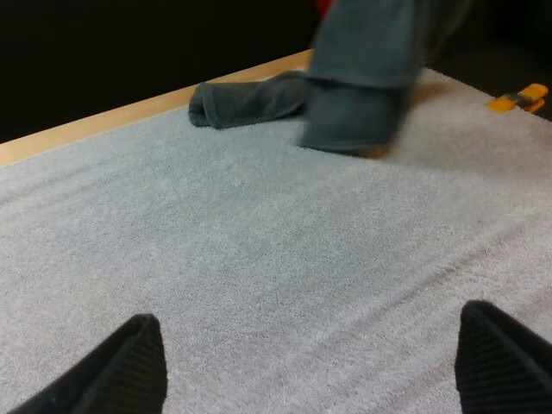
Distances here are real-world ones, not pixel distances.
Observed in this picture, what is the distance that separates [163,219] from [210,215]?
4.9cm

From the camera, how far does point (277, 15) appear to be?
3.270ft

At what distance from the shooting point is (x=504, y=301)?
46.4 centimetres

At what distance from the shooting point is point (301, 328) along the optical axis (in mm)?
443

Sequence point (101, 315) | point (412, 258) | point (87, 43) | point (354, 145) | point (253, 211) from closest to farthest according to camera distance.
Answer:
point (101, 315) → point (412, 258) → point (253, 211) → point (354, 145) → point (87, 43)

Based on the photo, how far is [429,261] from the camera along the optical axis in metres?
0.502

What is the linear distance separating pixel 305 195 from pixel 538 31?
2.595 ft

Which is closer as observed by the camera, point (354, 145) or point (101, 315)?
point (101, 315)

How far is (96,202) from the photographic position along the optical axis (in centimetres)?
57.6

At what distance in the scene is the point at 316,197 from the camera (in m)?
0.582

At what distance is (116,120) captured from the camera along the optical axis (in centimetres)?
71.4

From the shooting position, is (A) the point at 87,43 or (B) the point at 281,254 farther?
(A) the point at 87,43

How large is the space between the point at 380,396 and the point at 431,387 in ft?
0.132

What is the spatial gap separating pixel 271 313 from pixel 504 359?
0.379 meters

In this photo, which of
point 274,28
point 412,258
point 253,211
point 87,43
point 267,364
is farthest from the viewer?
point 274,28

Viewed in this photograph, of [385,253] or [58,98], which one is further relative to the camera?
[58,98]

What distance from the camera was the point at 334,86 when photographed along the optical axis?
0.614m

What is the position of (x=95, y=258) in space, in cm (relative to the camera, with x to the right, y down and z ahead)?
(-18.5, 4.1, 51.0)

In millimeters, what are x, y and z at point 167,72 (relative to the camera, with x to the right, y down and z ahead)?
(-212, -257, 940)

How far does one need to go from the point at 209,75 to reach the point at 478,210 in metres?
0.597

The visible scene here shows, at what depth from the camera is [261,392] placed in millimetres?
398

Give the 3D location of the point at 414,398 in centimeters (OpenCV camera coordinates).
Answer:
(9.5, 13.6, 39.3)

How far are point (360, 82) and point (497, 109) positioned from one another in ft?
0.833
